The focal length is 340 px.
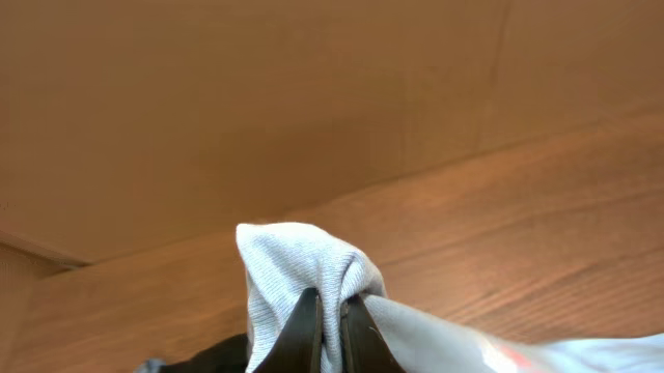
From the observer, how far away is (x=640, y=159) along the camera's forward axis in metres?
0.598

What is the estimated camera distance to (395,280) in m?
0.555

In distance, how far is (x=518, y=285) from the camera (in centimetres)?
51.3

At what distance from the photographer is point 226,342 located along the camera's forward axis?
444mm

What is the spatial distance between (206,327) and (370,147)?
1.363 feet

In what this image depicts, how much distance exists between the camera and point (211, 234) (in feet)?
2.241

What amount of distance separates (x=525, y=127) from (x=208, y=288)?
26.03 inches

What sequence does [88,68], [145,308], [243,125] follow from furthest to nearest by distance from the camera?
[145,308] → [243,125] → [88,68]

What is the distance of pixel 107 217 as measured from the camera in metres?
0.581

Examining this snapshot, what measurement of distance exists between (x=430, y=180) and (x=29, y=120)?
2.019 ft

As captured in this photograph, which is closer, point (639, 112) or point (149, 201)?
point (149, 201)

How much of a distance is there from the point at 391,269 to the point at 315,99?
304 millimetres

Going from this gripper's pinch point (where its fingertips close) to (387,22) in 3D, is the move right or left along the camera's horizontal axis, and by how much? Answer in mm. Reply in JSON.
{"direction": "right", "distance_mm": 66}

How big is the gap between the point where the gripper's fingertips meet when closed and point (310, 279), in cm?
1.1

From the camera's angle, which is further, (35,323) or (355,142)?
(35,323)

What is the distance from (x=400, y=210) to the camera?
63.2cm

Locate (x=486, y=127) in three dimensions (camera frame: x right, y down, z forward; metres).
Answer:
(0.277, -0.108, 0.608)

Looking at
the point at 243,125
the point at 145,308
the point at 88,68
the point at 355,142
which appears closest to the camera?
the point at 88,68

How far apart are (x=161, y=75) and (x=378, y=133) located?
1.064 ft

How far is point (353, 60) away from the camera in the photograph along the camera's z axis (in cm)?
43.6

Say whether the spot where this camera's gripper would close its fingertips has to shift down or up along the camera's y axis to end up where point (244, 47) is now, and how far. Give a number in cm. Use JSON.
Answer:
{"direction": "up", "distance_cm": 19.5}

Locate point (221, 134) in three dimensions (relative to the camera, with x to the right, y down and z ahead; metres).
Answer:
(-0.161, -0.077, 0.485)

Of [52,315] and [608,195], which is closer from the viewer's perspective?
[608,195]

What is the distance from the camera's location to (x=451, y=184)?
0.645m

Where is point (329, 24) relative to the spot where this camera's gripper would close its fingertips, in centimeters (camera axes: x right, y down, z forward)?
(-0.3, -22.3, 29.4)

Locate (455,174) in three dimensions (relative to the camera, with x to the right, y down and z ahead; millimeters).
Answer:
(239, -25, 656)

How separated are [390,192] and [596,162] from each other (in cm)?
37.8
